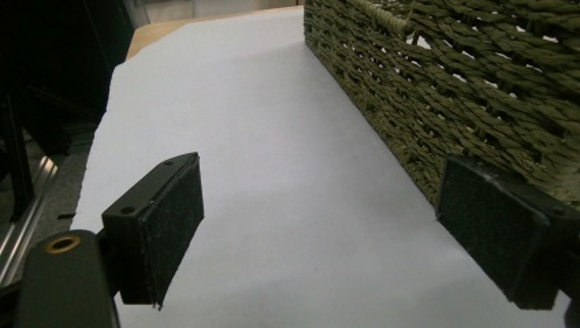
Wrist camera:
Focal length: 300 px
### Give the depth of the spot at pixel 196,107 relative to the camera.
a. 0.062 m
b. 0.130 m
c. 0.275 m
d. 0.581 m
c. 0.275 m

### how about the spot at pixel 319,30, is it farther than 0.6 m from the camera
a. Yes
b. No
b. No

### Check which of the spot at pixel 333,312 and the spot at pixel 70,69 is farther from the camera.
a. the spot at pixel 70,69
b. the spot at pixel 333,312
a. the spot at pixel 70,69

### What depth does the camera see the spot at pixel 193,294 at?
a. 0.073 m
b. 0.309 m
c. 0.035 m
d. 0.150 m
d. 0.150 m

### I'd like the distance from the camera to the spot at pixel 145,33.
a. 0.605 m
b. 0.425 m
b. 0.425 m

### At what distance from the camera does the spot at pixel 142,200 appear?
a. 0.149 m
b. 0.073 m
b. 0.073 m

